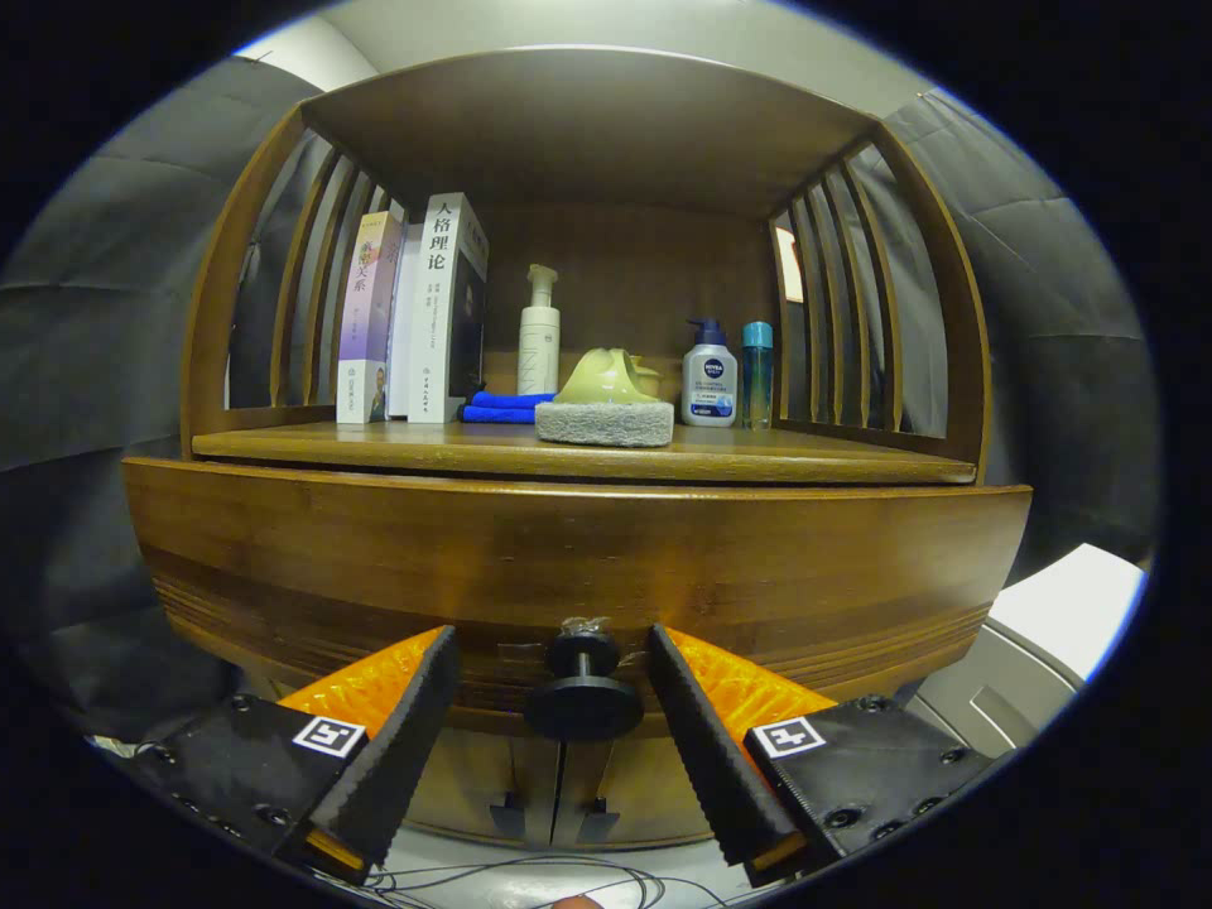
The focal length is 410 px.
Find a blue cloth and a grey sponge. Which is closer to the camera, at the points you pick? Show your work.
Blue cloth: at (479, 414), depth ≈ 35.3 cm
Grey sponge: at (590, 424), depth ≈ 19.7 cm
Depths: 19.7 < 35.3
Closer to the camera: grey sponge
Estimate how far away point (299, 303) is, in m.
0.307
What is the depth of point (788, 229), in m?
0.420
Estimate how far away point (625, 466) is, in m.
0.170
